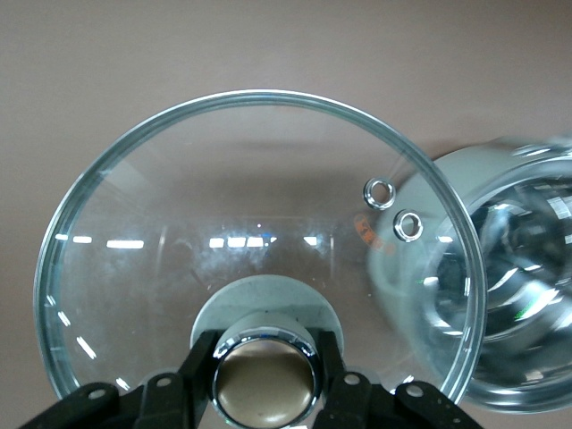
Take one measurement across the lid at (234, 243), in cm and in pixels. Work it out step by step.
Actual size ≈ 23.0 cm
Opposite edges: (44, 241), (478, 247)
Size in the image = √((478 - 44)² + (247 - 241)²) = 434 px
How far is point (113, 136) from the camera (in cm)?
37.1
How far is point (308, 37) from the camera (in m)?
0.362
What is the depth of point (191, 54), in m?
0.358
